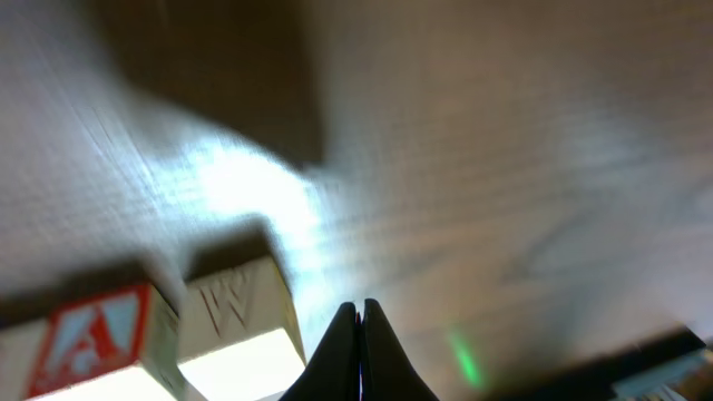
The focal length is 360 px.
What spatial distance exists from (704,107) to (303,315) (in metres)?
0.184

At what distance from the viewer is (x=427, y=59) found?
98 mm

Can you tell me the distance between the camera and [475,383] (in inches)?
9.86

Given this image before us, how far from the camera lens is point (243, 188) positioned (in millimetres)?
105

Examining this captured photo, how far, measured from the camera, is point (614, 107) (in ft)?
0.427

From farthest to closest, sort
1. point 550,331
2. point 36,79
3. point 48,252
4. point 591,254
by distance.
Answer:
1. point 550,331
2. point 591,254
3. point 48,252
4. point 36,79

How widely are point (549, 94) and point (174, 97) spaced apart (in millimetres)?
112

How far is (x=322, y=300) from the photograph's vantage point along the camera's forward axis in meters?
0.147

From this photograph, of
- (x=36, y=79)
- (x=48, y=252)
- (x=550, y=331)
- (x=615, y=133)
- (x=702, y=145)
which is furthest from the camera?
(x=550, y=331)

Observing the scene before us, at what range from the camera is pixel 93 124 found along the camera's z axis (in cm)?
8.3

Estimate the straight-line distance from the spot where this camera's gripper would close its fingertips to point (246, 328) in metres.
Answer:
0.031

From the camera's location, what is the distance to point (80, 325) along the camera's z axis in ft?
0.344

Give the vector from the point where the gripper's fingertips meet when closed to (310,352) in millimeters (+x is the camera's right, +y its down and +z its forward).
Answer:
(-20, 37, 73)

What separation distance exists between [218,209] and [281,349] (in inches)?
1.77

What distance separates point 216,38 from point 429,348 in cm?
18.2

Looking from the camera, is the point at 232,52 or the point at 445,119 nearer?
the point at 232,52

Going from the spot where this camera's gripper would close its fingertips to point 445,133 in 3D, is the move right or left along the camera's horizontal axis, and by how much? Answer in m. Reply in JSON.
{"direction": "right", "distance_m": 0.029}

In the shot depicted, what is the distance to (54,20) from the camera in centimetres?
7.0

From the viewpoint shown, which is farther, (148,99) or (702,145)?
(702,145)

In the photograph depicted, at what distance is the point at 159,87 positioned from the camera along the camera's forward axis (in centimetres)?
8.3

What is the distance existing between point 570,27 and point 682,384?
384 mm

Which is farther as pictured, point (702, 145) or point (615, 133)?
point (702, 145)

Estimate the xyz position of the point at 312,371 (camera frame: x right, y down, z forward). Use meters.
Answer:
(-0.007, 0.029, 0.060)

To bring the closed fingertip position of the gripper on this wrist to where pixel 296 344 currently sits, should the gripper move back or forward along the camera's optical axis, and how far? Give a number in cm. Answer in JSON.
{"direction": "forward", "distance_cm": 1.9}

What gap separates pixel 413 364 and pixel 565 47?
0.173 m

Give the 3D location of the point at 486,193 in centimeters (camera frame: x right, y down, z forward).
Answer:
(5.1, -0.2, 13.7)

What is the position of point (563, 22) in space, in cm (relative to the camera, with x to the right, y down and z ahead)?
(6.1, -5.1, 10.4)
